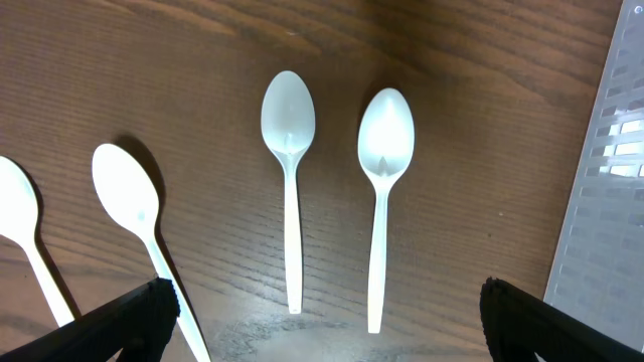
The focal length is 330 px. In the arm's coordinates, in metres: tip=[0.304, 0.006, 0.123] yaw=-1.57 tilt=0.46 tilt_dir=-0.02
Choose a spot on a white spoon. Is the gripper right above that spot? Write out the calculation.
White spoon: pixel (287, 107)
Going straight down, the gripper lands at: (320, 229)
Gap right in the picture ≈ -0.023 m
Gap up in the picture ≈ 0.085 m
Picture right, in the arm's axes = (cos(yaw), sin(yaw)) = (cos(-1.57), sin(-1.57)) = (0.001, -1.000)
Picture up, in the arm's axes = (-sin(yaw), cos(yaw)) = (1.000, 0.001)
Move = gap right * picture right + gap up * picture up = -0.023 * (0.001, -1.000) + 0.085 * (1.000, 0.001) = (0.085, 0.023) m
Goal = tip + move = (0.304, 0.006) + (0.085, 0.023) = (0.389, 0.029) m
Length of the move = sqrt(0.085^2 + 0.023^2) = 0.088 m
Lined up (within 0.02 m)? 0.088 >= 0.02, so no
